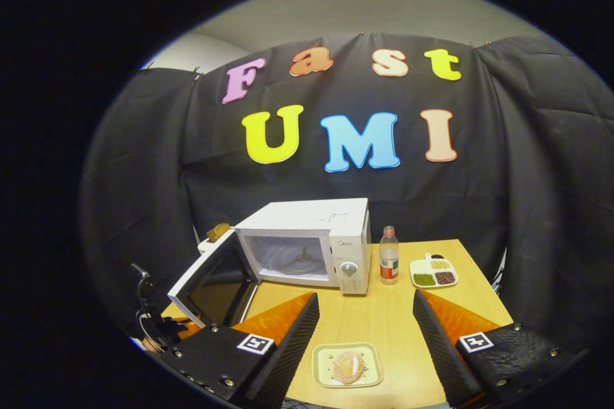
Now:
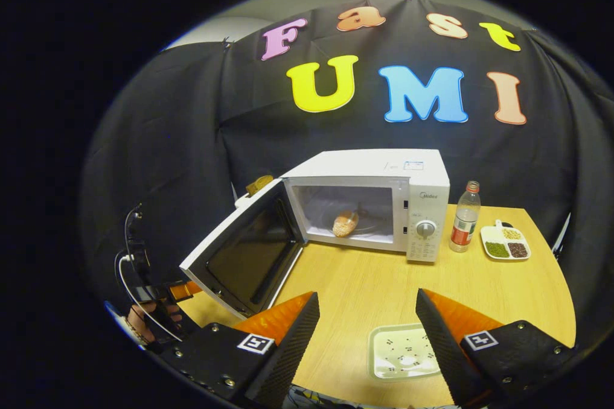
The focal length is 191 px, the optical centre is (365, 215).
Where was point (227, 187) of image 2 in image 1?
[190, 230]
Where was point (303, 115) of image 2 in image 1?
[256, 165]
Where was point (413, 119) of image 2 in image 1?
[350, 168]
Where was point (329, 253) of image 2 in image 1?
[279, 289]
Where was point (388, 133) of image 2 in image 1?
[328, 181]
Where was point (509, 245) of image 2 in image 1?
[436, 275]
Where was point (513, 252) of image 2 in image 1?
[440, 280]
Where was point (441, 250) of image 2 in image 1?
[371, 284]
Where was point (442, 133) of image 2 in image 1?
[376, 177]
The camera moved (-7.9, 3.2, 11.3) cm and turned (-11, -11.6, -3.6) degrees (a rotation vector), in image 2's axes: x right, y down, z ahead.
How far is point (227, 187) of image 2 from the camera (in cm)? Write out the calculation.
In image 1: (190, 230)
Lens distortion: too large to triangulate
Depth ≈ 80.4 cm
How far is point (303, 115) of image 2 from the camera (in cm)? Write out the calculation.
In image 1: (256, 165)
Lens distortion: too large to triangulate
Depth ≈ 70.1 cm
